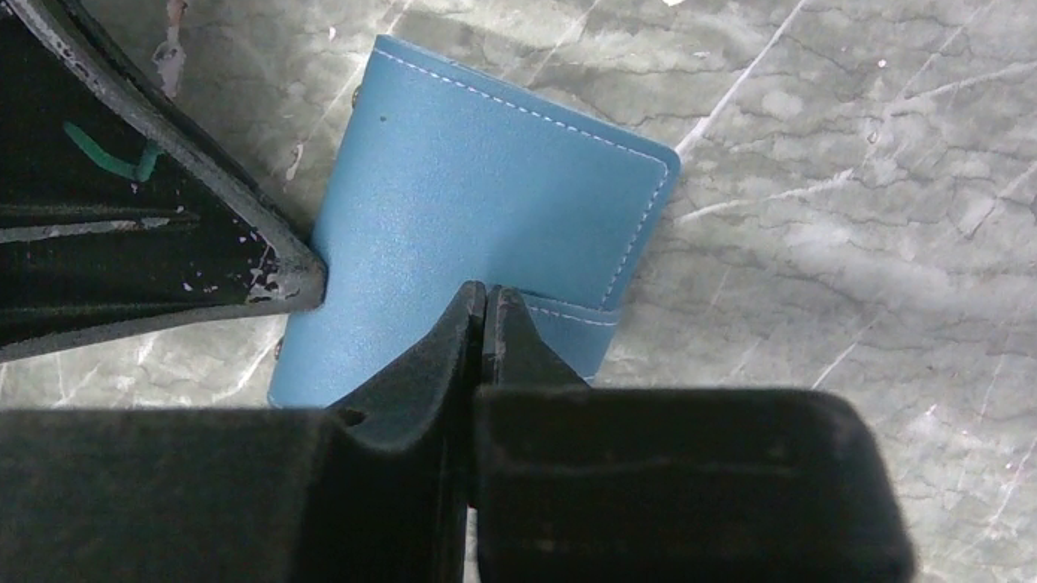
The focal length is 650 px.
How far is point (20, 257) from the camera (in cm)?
12.3
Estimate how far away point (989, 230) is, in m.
0.170
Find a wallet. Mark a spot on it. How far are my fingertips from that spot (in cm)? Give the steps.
Where the fingertips would meet: at (492, 303), depth ≈ 14.9 cm
Wallet: at (499, 191), depth ≈ 15.5 cm
Ahead = object depth - fingertip depth = 15.5 - 14.9 = 0.6 cm
Right of the fingertips ≈ 0.1 cm
Down from the fingertips ≈ -2.6 cm
Straight-line distance = √(ahead² + right² + down²) = √(0.6² + 0.1² + (-2.6)²) = 2.7 cm
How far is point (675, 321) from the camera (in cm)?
18.1
